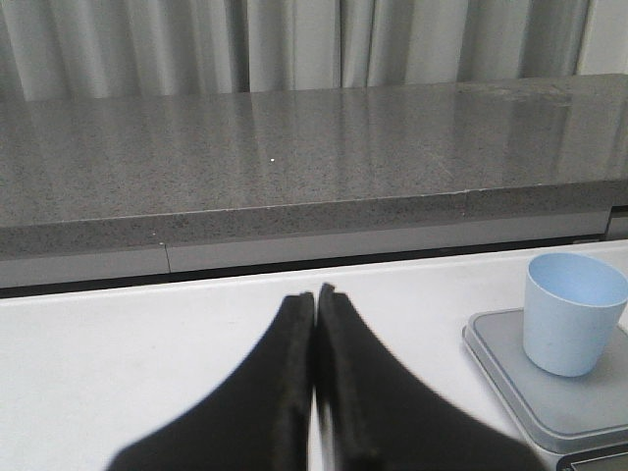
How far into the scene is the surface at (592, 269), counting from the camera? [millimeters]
401 millimeters
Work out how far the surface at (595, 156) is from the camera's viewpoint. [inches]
27.4 inches
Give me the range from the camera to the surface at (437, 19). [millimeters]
1108 millimeters
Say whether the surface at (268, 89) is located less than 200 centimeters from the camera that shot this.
yes
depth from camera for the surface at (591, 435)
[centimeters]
35.0 centimeters
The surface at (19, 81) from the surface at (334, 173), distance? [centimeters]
77.8 centimeters
